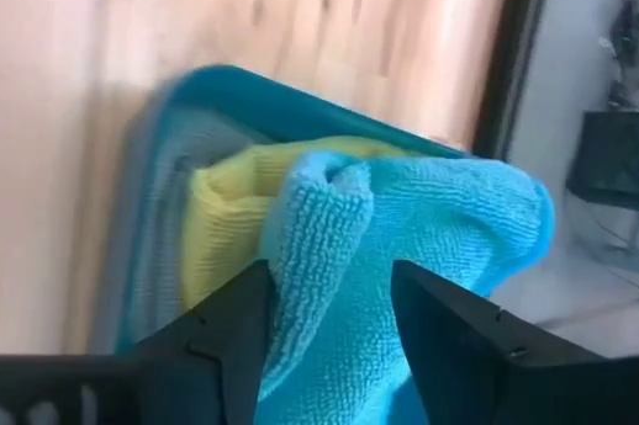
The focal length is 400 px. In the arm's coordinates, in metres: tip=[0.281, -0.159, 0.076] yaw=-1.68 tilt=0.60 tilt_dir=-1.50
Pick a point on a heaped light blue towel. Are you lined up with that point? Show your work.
Heaped light blue towel: pixel (392, 239)
Spot straight below the gripper: (205, 202)
Gap right in the picture ≈ 0.020 m
Gap up in the picture ≈ 0.006 m (measured in the arm's xy plane; from this camera angle, the point appears below the landing spot)
Picture right, in the arm's axes = (cos(yaw), sin(yaw)) = (cos(-1.68), sin(-1.68)) = (-0.109, -0.994)
Picture up, in the arm's axes = (-sin(yaw), cos(yaw)) = (0.994, -0.109)
Move = gap right × picture right + gap up × picture up = 0.020 × (-0.109, -0.994) + 0.006 × (0.994, -0.109) = (0.004, -0.021) m
New position = tip + move = (0.281, -0.159) + (0.004, -0.021) = (0.285, -0.180) m
Distance to move = √(0.004² + (-0.021)²) = 0.021 m
Lined up (within 0.02 m)? 0.021 ≥ 0.02, so no
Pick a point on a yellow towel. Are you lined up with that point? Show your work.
Yellow towel: pixel (226, 197)
Spot straight below the gripper: (205, 202)
Gap right in the picture ≈ -0.021 m (measured in the arm's xy plane; from this camera angle, the point appears right of the landing spot)
Gap up in the picture ≈ 0.020 m
Picture right, in the arm's axes = (cos(yaw), sin(yaw)) = (cos(-1.68), sin(-1.68)) = (-0.109, -0.994)
Picture up, in the arm's axes = (-sin(yaw), cos(yaw)) = (0.994, -0.109)
Move = gap right × picture right + gap up × picture up = -0.021 × (-0.109, -0.994) + 0.020 × (0.994, -0.109) = (0.022, 0.019) m
New position = tip + move = (0.281, -0.159) + (0.022, 0.019) = (0.303, -0.140) m
Distance to move = √(0.022² + 0.019²) = 0.029 m
Lined up (within 0.02 m)? 0.029 ≥ 0.02, so no
